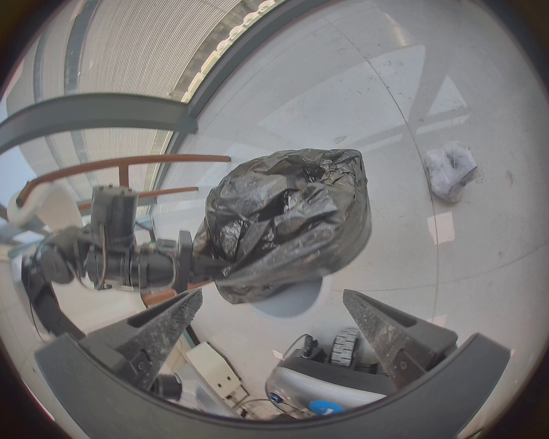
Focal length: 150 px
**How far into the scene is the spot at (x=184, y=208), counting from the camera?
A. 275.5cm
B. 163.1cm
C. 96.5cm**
C

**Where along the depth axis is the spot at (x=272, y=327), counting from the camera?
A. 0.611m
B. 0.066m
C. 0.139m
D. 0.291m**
A

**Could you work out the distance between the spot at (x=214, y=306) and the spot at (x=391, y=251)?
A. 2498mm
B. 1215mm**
B

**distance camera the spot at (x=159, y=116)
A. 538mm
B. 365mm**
A

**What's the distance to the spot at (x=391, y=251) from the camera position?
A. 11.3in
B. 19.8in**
A

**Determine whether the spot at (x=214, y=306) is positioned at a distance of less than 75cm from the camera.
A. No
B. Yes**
A

